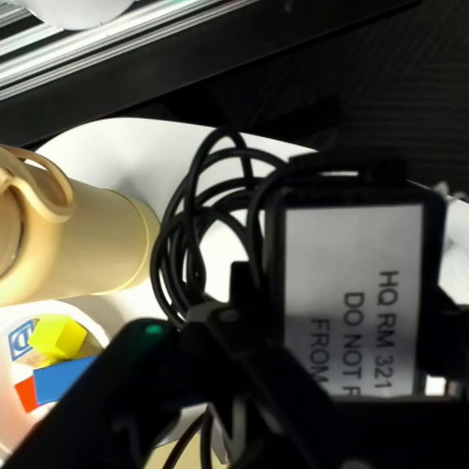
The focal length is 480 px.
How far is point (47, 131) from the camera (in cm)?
49.8
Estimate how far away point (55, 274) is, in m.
0.291
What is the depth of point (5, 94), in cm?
50.0
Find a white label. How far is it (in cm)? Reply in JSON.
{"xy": [354, 245], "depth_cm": 13.6}
